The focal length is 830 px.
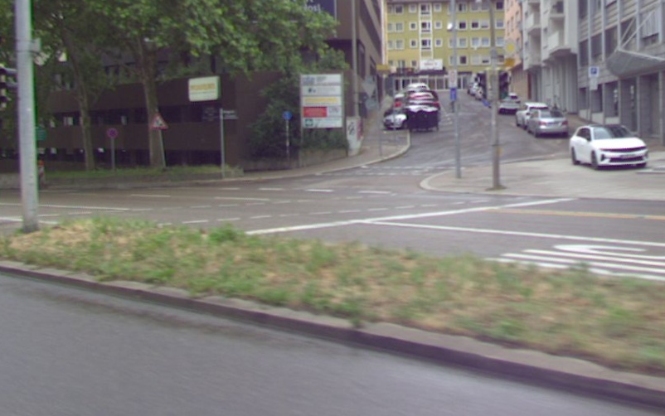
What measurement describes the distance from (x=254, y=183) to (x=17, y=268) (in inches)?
1023

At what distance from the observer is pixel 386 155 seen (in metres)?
42.5

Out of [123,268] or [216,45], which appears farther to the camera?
[216,45]

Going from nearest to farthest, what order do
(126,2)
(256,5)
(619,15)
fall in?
(126,2), (256,5), (619,15)

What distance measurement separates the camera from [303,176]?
39.0 metres

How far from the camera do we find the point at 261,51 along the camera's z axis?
3900 centimetres

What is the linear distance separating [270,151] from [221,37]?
10.4 meters

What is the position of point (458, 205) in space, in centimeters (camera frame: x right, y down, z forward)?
(303, -5, 1959)

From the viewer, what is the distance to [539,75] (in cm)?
7443

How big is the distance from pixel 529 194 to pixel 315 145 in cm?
2221

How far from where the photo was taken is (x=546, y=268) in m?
8.94

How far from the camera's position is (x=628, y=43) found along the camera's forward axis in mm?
42521

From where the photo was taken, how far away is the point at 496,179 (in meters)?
27.1

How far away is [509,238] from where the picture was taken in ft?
39.8

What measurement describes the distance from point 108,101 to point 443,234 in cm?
4957

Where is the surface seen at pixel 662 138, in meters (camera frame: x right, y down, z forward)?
(15.29, -3.05, 36.53)

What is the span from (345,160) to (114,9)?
12745 mm

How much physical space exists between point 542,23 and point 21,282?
61.2 m

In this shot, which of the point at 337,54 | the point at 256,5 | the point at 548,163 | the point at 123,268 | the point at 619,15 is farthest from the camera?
the point at 337,54

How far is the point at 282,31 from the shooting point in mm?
39106

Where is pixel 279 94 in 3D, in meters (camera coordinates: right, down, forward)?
(-2.61, -5.81, 44.11)

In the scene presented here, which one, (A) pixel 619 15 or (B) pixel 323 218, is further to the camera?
(A) pixel 619 15

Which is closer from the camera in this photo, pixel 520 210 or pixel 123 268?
pixel 123 268
